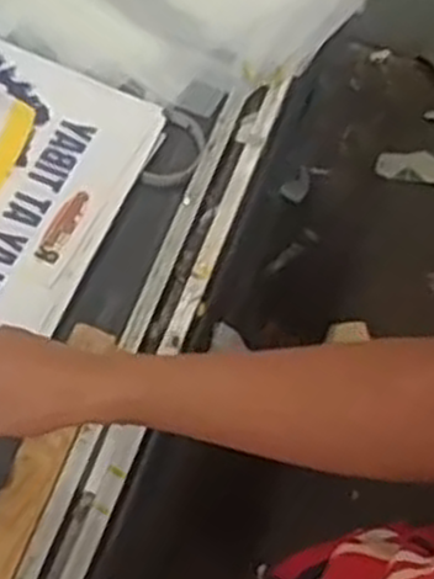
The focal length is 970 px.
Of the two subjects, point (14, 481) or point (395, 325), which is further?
point (395, 325)

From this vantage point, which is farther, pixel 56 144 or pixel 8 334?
pixel 56 144

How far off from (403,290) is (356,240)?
0.415 ft

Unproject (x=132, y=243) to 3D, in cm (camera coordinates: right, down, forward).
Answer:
(-7.7, -4.1, 88.2)

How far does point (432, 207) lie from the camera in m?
1.902

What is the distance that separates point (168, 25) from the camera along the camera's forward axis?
1057 mm

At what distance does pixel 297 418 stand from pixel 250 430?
3.4 centimetres

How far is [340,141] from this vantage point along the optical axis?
2.007m

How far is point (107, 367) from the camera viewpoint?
2.112 feet

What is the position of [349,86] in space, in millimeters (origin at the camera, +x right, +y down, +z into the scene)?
(254, -391, 2033)

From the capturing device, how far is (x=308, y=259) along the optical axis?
184.8 cm

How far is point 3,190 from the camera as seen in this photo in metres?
0.898

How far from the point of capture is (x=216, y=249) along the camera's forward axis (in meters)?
0.877

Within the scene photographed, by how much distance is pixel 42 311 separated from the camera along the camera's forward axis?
2.710ft

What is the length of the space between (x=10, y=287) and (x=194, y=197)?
192 millimetres

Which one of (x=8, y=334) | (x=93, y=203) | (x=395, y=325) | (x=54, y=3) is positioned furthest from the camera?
(x=395, y=325)

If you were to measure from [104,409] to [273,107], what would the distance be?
433 millimetres

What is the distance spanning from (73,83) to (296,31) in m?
0.237

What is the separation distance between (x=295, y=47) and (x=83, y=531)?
552 mm

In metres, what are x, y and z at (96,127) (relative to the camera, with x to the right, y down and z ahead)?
(-0.114, -0.150, 0.931)

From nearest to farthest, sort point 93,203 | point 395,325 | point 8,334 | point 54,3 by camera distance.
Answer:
point 8,334 < point 93,203 < point 54,3 < point 395,325

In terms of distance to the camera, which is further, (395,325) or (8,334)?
(395,325)

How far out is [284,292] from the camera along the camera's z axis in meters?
1.839
